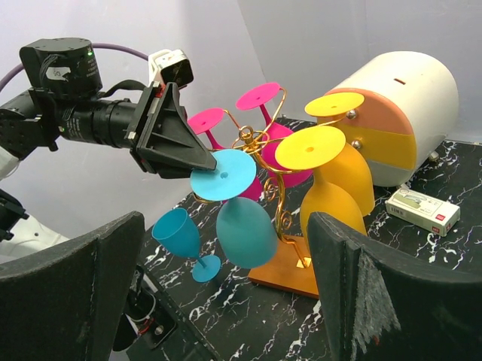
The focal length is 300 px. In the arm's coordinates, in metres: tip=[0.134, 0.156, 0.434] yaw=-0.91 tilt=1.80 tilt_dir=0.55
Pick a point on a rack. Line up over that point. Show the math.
Rack: at (263, 143)
Spot straight below the gripper: below the image
Offset right in the image ≈ 0.007 m
Offset up in the image ≈ 0.243 m
Image right, in the arm's axes = (cos(yaw), sin(yaw)) = (cos(-0.91), sin(-0.91)) = (0.614, -0.790)
Image up, in the arm's axes = (-sin(yaw), cos(yaw)) = (0.790, 0.614)
Move = offset right * image right + offset up * image up = 0.007 * (0.614, -0.790) + 0.243 * (0.790, 0.614) = (0.196, 0.144) m
Goal = tip + move = (0.134, 0.156) + (0.196, 0.144) = (0.330, 0.300) m
Length of the move = sqrt(0.196^2 + 0.144^2) = 0.243 m
Lined up to begin with (within 0.02 m)? 0.243 >= 0.02, so no
